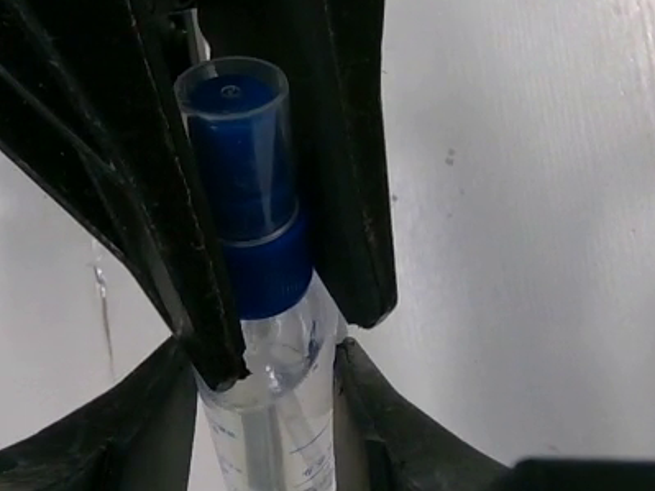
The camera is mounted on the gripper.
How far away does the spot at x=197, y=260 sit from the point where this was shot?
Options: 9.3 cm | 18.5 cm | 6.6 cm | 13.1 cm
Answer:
9.3 cm
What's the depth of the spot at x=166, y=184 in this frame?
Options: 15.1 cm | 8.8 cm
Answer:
8.8 cm
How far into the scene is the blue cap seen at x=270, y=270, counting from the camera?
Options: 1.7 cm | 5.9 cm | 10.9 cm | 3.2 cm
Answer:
10.9 cm
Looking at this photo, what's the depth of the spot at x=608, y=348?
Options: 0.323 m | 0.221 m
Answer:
0.323 m
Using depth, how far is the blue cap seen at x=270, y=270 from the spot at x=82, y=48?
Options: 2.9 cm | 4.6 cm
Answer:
4.6 cm
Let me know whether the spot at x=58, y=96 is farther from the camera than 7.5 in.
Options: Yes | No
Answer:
No
